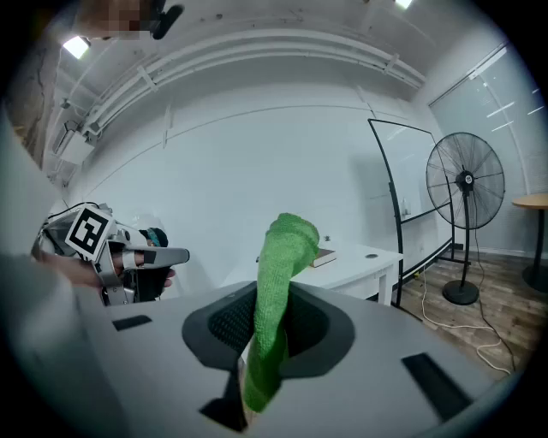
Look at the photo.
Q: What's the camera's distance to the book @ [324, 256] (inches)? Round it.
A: 26 inches
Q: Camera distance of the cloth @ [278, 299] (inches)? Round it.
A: 3 inches
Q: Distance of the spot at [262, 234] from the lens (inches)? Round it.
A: 42 inches
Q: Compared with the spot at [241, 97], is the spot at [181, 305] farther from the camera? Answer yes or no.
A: No
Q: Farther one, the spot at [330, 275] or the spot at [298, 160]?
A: The spot at [298, 160]
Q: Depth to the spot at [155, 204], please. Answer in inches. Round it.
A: 41 inches
